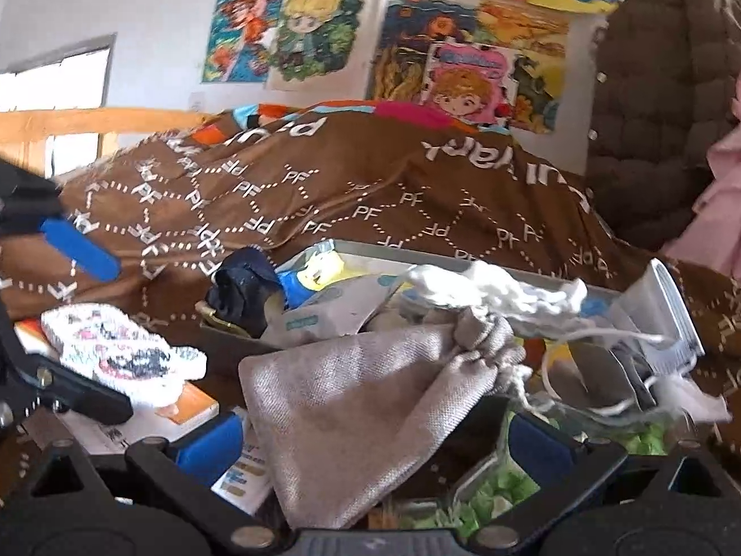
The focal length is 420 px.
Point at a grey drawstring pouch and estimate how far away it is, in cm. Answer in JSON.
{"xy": [360, 403], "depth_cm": 19.4}
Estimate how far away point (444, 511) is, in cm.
15.0
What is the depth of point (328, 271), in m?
0.456
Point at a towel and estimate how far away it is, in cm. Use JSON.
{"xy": [117, 357], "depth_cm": 17.5}
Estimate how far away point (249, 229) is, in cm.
50.7
